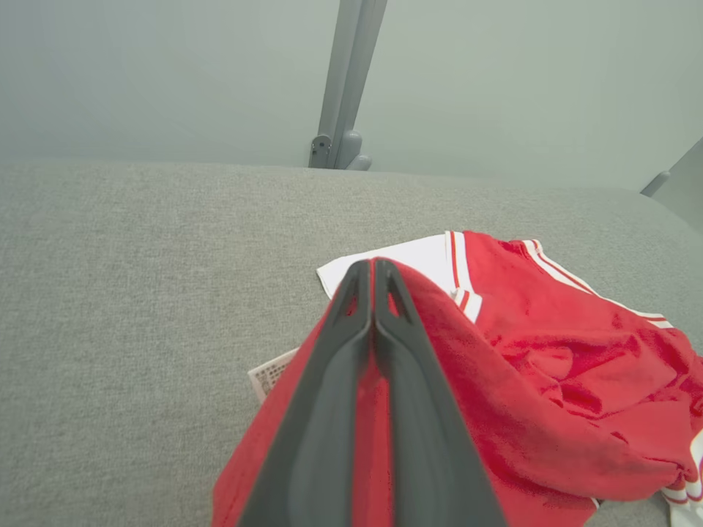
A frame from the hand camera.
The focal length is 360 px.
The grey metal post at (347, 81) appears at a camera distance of 23 inches.
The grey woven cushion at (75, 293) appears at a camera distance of 9 inches.
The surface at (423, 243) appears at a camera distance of 12 inches.
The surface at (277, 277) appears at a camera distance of 10 inches.
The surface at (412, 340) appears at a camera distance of 3 inches.
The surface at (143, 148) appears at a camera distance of 23 inches.
